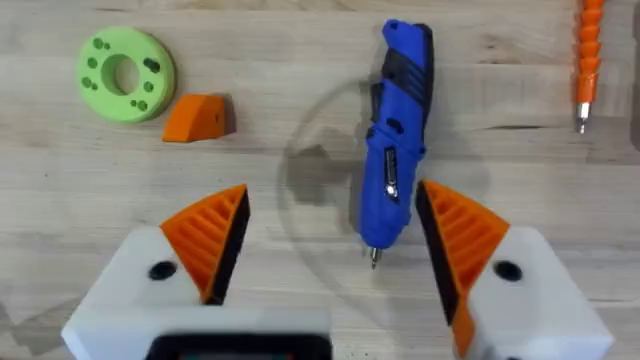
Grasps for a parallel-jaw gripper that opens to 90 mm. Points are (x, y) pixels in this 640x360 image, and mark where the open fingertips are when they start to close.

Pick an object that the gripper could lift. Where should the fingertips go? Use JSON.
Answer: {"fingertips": [[160, 144], [226, 99]]}

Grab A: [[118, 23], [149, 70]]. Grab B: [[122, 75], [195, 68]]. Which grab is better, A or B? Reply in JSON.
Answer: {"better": "B", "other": "finger_hits_object"}

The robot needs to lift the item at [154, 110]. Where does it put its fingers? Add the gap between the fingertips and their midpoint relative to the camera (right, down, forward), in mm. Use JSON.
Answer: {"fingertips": [[131, 74], [136, 19]], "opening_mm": 52, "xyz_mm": [-184, -124, 354]}

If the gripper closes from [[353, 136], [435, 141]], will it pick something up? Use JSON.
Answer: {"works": true}

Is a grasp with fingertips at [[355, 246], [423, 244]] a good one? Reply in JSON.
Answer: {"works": false, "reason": "slips"}

